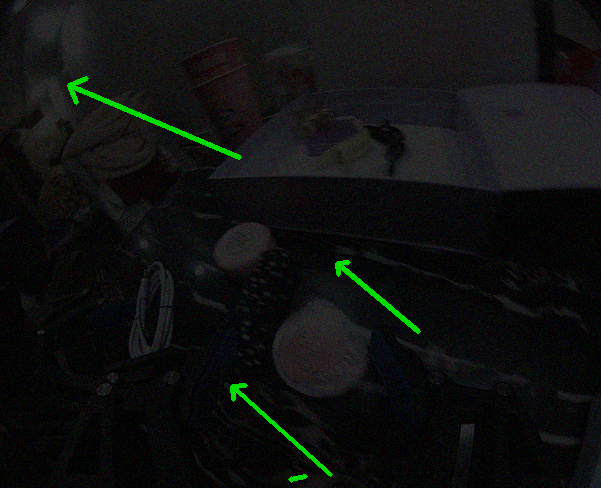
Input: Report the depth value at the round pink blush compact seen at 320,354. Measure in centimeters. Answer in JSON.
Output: {"answer_cm": 12.8}
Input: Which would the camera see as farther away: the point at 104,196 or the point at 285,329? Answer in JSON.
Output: {"answer": "point at 104,196"}
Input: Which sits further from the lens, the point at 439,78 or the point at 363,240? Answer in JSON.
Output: {"answer": "point at 439,78"}
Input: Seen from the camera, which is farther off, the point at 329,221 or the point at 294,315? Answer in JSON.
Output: {"answer": "point at 329,221"}
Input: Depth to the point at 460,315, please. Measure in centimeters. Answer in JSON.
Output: {"answer_cm": 12.5}
